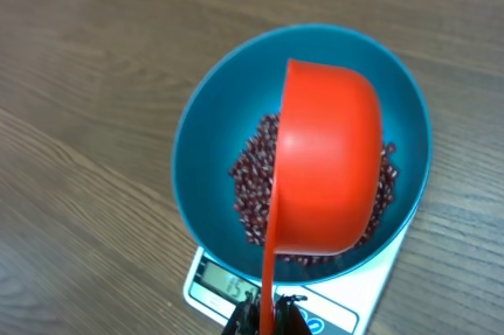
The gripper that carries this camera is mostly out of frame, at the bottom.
Side offset from my fingertips to the blue bowl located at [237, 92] (inches)?
Answer:
left by 1.2 in
how far is the white scale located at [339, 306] off the gripper centerline, left or right (inches)?
Answer:
right by 1.8 in
How much further along its pointing direction must the tool tip go to reach the level of the blue bowl (inches)?
Answer:
approximately 8.5 in
Is the orange scoop on the left or right of the gripper as seen in the photo?
Answer:
right
